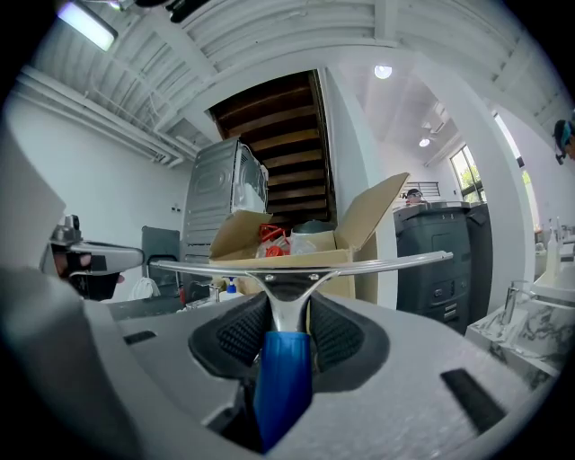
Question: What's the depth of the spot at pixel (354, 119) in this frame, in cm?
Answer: About 61.4 cm

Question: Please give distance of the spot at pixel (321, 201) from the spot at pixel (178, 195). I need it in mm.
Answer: About 2633 mm

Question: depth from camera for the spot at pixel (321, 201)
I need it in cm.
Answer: About 224.2 cm

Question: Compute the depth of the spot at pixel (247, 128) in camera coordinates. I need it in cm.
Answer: About 143.7 cm

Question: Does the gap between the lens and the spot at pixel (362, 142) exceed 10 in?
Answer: Yes

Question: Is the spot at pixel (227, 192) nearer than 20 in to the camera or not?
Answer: No

